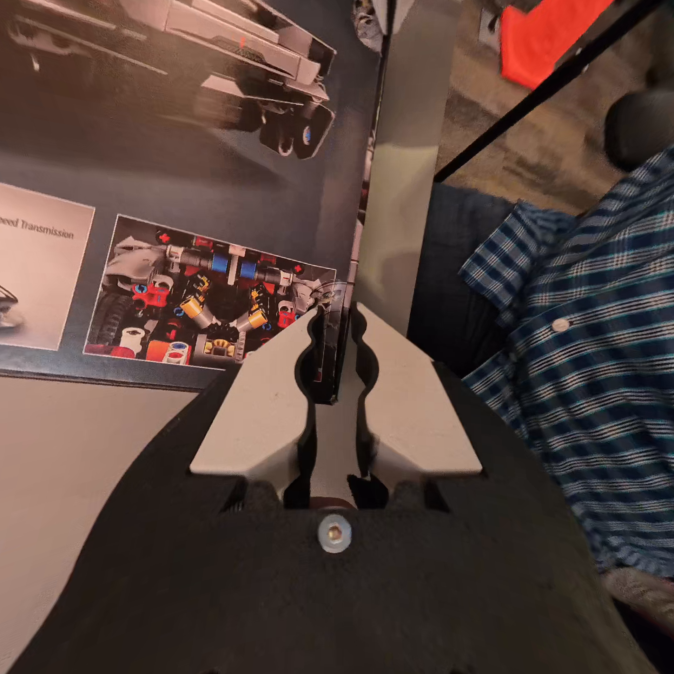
> Which of the pale table at [72, 456] and the blue plaid shirt at [583, 328] is at the front, depth-wise?
pale table
> Distance of pixel [383, 112] relative to the black bar at [528, 106]? Use m. Leave out the unit.
0.552
> Distance, the lego set box at [182, 164] to the blue plaid shirt at [583, 328]? Use m. Leave out the unit.
0.272
